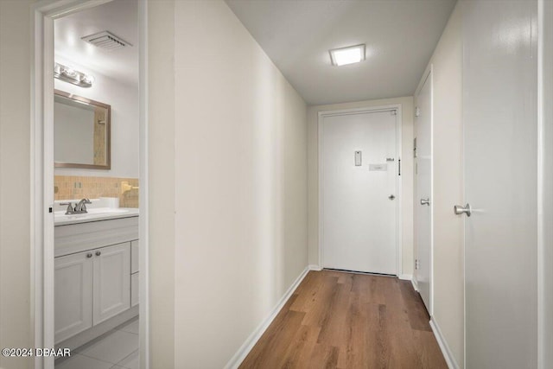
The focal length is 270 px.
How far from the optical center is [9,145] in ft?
4.00

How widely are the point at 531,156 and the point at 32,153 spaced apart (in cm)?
195

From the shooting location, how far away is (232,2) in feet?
5.33

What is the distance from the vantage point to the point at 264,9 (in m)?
1.69

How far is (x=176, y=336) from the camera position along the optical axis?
4.00 feet

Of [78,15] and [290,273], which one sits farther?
[290,273]

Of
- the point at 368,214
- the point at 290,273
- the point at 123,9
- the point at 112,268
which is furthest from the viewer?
the point at 368,214

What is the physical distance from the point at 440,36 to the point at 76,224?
2924 mm

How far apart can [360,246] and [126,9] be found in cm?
337

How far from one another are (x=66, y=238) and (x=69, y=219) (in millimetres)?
141

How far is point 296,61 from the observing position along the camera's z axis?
2432 millimetres

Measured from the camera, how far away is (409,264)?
3.35 metres

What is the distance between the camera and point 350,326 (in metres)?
2.20

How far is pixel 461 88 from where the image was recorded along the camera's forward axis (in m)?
1.51

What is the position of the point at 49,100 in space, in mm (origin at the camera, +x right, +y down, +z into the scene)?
(-1119, -413, 1331)

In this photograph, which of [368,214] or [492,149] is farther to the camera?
[368,214]

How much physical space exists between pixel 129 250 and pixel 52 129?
1.25 m

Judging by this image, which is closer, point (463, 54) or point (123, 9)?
point (463, 54)

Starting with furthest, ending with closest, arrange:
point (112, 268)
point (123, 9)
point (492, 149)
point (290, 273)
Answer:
1. point (290, 273)
2. point (112, 268)
3. point (123, 9)
4. point (492, 149)

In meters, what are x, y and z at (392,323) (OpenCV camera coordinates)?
(0.97, 1.16, 2.25)

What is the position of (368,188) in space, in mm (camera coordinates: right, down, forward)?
(1198, 56, 3512)

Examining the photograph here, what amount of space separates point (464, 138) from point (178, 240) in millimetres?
1498

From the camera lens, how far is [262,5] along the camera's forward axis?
1.66 m
